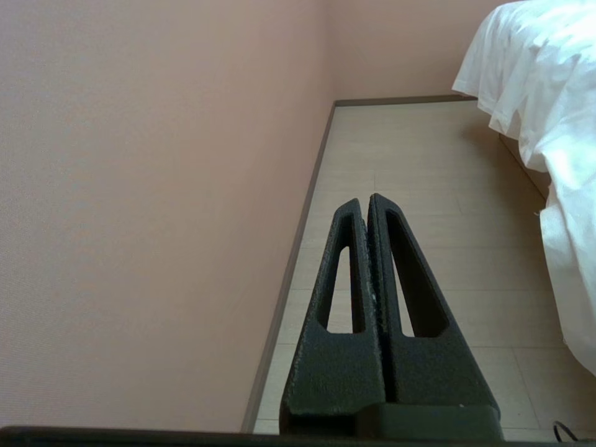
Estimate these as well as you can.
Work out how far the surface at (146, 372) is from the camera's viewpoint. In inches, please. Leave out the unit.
19.2
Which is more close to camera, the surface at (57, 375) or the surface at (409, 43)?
surface at (57, 375)
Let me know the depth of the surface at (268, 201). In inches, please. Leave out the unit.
40.3
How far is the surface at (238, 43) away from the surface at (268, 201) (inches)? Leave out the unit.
14.5
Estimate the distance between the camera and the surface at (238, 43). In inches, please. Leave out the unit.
32.7
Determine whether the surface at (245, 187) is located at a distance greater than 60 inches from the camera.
no
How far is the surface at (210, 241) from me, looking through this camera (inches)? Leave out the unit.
26.4
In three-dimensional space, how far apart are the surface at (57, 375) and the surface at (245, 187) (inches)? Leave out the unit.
21.5
